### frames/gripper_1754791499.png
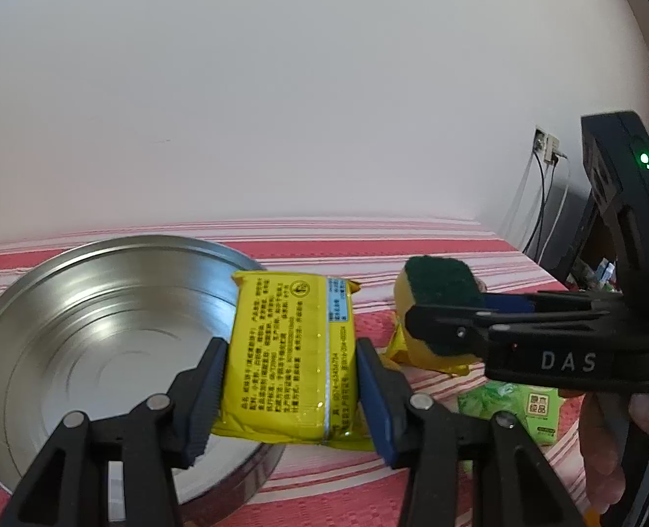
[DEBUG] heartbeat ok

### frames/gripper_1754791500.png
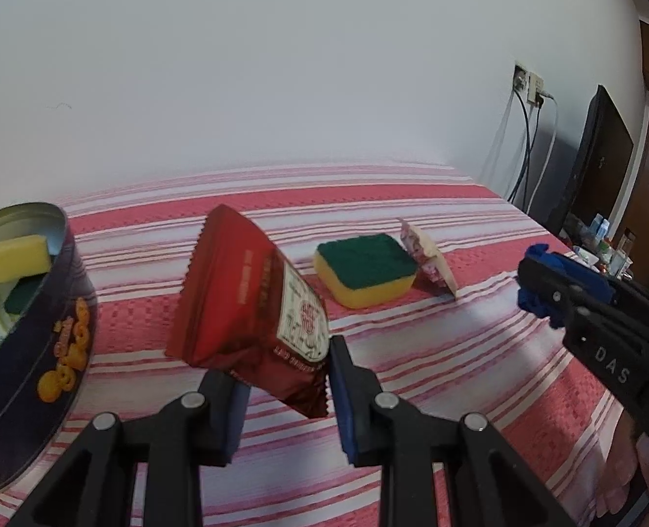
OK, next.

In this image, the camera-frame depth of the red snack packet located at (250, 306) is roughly 0.071 m.
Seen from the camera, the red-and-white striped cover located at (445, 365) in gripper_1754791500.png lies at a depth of 0.184 m.
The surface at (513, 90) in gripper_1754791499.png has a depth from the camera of 0.553 m.
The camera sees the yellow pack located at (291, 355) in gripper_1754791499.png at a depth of 0.110 m.
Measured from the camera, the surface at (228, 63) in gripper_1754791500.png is 0.325 m away.
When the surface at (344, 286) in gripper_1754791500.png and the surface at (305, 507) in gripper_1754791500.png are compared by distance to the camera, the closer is the surface at (305, 507) in gripper_1754791500.png.
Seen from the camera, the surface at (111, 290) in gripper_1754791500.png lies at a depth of 0.194 m.
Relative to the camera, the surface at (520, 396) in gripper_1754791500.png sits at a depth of 0.165 m.
